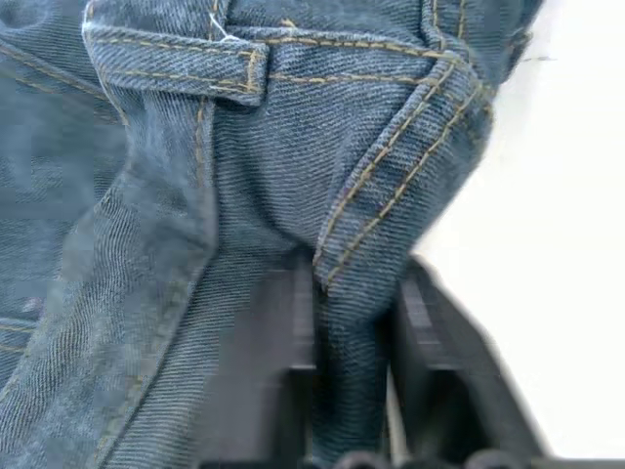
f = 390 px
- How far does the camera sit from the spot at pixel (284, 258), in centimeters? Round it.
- The camera is 9 cm from the spot at pixel (284, 258).
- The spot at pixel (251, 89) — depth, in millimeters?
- 78 mm from the camera.
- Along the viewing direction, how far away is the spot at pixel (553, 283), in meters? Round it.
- The depth is 0.09 m.
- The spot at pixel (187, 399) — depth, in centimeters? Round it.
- It's about 9 cm away.
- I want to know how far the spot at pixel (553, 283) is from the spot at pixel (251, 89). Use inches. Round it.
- It comes to 3 in.
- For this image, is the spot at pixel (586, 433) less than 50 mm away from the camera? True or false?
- False
